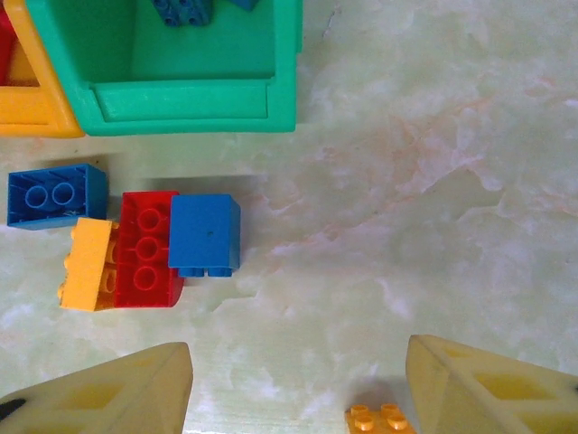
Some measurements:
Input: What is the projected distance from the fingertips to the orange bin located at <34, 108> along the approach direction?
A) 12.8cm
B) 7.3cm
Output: A) 12.8cm
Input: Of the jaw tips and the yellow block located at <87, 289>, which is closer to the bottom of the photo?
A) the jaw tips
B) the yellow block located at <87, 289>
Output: A) the jaw tips
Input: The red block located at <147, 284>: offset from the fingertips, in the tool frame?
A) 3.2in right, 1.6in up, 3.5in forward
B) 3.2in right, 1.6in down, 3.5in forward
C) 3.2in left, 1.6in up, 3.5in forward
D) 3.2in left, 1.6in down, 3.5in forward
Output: D) 3.2in left, 1.6in down, 3.5in forward
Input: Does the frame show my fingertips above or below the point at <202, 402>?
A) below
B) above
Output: B) above
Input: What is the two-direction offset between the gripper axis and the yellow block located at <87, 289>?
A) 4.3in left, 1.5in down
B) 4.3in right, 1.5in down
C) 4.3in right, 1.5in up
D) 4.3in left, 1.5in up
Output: A) 4.3in left, 1.5in down
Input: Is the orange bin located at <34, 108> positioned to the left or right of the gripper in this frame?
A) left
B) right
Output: A) left
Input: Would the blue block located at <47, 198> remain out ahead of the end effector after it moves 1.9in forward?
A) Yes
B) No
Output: A) Yes
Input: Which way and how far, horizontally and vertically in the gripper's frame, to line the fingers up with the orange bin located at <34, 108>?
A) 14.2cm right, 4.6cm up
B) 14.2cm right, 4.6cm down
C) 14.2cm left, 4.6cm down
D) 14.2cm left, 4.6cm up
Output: D) 14.2cm left, 4.6cm up
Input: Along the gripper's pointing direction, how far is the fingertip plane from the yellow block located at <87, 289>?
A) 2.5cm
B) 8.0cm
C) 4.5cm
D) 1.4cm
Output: B) 8.0cm
